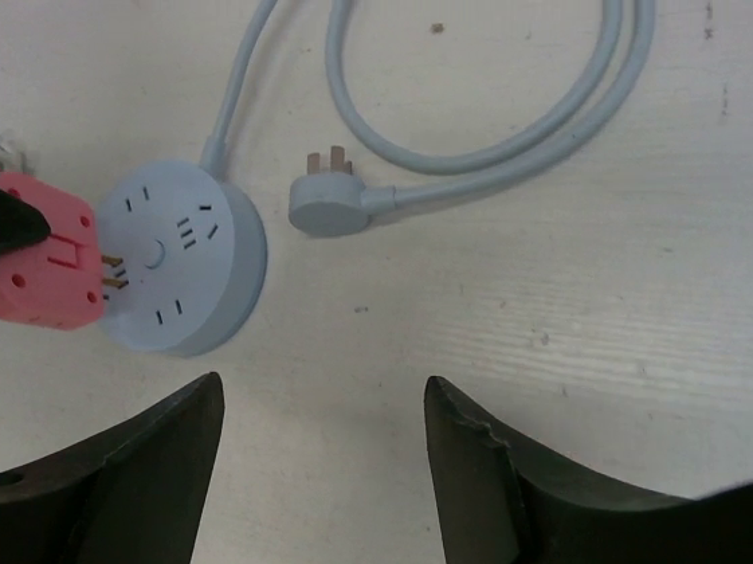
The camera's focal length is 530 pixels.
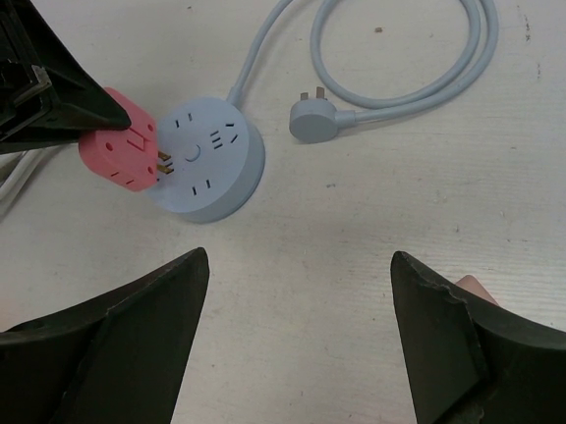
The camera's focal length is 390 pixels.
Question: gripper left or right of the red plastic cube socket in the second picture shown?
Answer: right

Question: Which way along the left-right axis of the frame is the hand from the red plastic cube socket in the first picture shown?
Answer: right

